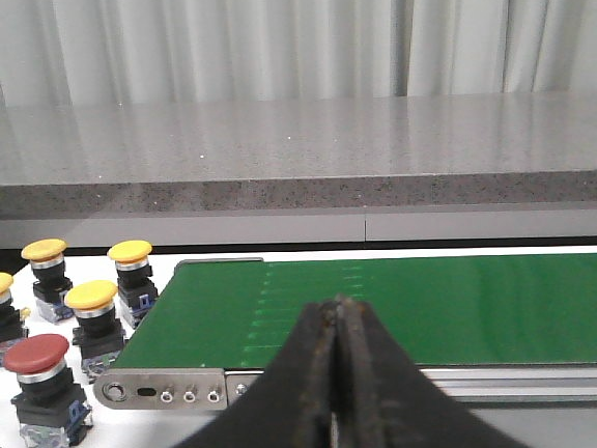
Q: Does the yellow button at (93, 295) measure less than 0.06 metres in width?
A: Yes.
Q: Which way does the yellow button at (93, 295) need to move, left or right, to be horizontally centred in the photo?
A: Right.
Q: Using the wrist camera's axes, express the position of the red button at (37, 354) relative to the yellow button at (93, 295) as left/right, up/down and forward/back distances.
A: Left 0.003 metres, then down 0.027 metres, then back 0.070 metres.
